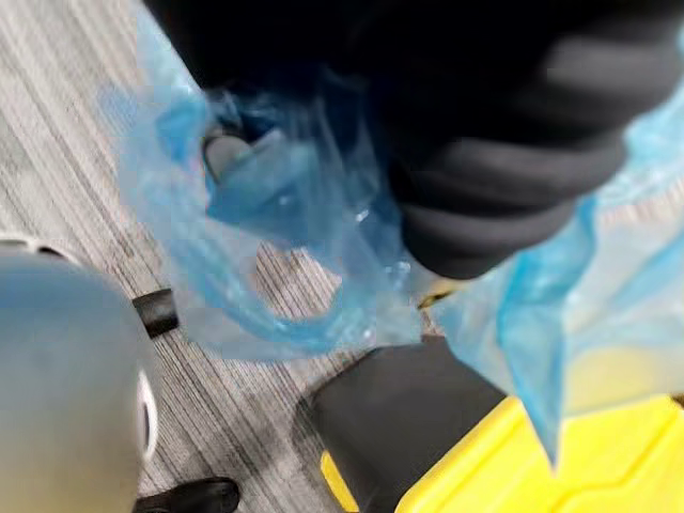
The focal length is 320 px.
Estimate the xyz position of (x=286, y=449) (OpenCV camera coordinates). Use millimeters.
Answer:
(-116, 330, 577)

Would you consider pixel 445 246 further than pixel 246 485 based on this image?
No

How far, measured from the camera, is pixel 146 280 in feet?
1.675

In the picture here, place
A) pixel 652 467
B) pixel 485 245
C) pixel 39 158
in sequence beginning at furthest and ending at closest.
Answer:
pixel 39 158 → pixel 652 467 → pixel 485 245

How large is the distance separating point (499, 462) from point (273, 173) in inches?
10.29

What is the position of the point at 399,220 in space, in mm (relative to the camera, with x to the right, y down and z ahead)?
(11, -10, 71)

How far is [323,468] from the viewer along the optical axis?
56.6 centimetres

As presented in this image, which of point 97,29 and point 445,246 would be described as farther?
point 97,29

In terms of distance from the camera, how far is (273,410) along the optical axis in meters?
0.571

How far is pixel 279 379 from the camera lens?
0.576 meters

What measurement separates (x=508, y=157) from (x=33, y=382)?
0.701ft

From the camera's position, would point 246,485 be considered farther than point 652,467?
Yes

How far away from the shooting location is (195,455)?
20.73 inches

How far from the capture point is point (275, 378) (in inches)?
22.60

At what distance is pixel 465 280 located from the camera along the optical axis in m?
0.077

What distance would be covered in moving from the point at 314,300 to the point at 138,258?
0.964 feet

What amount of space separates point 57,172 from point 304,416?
0.557 m

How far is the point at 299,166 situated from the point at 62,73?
2.123ft

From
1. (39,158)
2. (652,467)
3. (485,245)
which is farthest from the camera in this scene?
(39,158)

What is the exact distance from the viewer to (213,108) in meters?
0.078

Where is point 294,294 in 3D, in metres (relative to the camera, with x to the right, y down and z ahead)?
(-0.104, 0.052, 0.586)

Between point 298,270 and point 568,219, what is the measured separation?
547mm

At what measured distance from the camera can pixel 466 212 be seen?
0.057 meters
